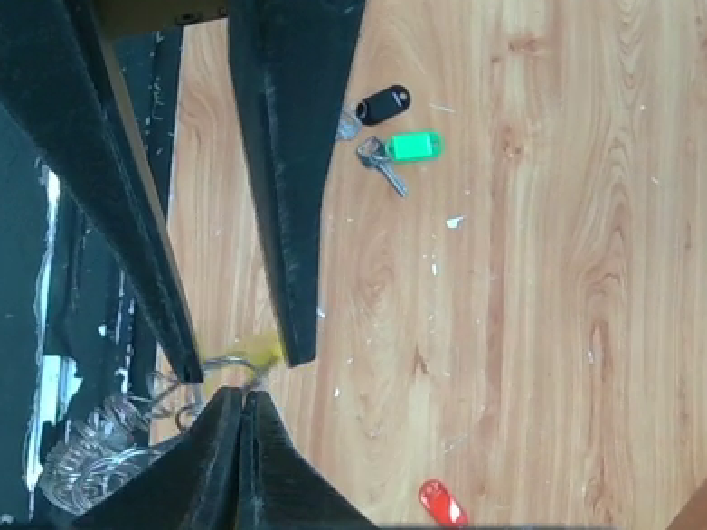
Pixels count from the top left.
Operator: Which direction, right or left, do you sweep the green key @ (405,147) to get it closer to the gripper, as the camera sees it?
Robot: Left
Operator: In pixel coordinates with the origin at the top-left and y increasing downward, which has the larger y value: the green key @ (405,147) or the red tag @ (436,500)?
Robot: The red tag
